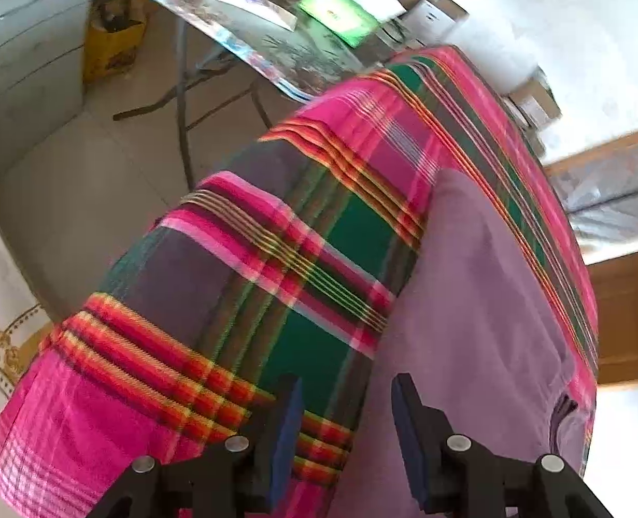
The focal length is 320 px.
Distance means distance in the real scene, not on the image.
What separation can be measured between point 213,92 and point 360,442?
3.459 feet

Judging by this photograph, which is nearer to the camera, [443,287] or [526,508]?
[526,508]

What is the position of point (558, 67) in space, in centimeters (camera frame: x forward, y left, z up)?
(88.5, -96.7, 87.5)

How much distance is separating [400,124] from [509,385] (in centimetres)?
20.2

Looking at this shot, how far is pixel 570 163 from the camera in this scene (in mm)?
1119

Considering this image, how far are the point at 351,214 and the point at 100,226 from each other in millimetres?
777

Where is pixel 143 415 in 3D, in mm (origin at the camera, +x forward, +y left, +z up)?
(89, 63, -51)

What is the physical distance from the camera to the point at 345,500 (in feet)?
0.368

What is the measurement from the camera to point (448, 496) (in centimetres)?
5.6

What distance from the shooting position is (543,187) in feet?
1.517

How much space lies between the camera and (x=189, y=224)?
0.120 m

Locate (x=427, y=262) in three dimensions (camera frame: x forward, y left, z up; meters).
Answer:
(0.164, -0.058, -0.001)

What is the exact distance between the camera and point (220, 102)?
899mm

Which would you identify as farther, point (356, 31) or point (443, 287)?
point (356, 31)

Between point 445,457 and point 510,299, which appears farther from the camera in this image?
point 510,299

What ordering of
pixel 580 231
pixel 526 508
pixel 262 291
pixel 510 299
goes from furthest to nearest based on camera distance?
pixel 580 231, pixel 510 299, pixel 262 291, pixel 526 508

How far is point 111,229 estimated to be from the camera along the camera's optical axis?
693 millimetres

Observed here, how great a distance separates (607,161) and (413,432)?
1.992 meters

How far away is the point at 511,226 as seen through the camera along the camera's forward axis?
0.294 metres

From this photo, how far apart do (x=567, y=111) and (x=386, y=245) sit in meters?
1.479

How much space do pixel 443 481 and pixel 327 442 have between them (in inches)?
2.92

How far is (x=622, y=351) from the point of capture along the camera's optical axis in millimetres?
898

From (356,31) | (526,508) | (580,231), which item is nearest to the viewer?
(526,508)
